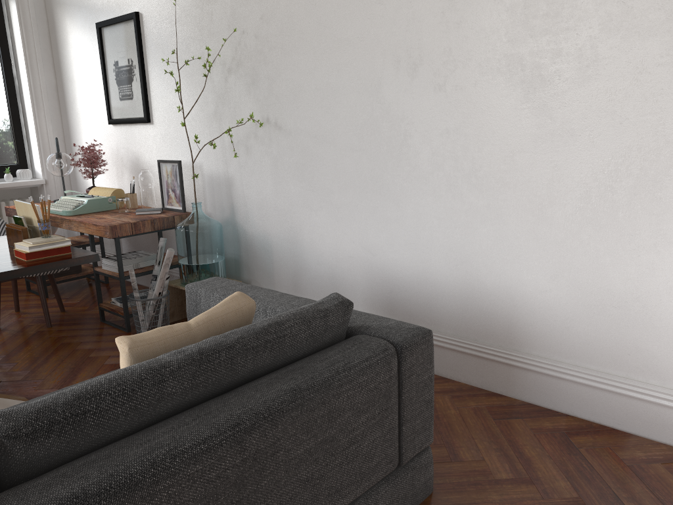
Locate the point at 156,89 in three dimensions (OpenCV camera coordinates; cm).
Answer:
(-138, -134, 445)

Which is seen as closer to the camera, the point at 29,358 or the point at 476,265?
the point at 476,265

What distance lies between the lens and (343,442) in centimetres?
172

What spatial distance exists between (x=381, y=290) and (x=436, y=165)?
803mm

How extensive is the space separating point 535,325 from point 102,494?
2.12 metres

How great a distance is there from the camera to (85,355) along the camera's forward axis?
3.59m

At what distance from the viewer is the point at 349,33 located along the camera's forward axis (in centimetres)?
313

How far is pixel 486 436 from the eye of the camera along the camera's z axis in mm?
2525

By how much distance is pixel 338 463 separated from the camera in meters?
1.72

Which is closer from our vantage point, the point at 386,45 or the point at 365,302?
the point at 386,45

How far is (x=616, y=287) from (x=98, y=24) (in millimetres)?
4396

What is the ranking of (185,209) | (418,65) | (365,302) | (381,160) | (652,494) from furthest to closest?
(185,209), (365,302), (381,160), (418,65), (652,494)

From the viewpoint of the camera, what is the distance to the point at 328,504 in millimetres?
1709

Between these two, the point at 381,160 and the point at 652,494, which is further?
the point at 381,160

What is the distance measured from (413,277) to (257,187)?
4.34ft

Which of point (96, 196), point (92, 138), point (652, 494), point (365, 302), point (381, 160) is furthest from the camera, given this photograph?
point (92, 138)

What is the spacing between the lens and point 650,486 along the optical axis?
215 centimetres

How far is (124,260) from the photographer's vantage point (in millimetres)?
3975

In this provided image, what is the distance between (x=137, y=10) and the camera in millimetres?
4404

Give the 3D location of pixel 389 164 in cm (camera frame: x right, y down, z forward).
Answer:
(28, -54, 312)

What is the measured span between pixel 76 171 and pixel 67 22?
1.34m

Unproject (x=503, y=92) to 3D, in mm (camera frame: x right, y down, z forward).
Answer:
(750, -777, 2622)

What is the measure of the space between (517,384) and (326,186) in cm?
154
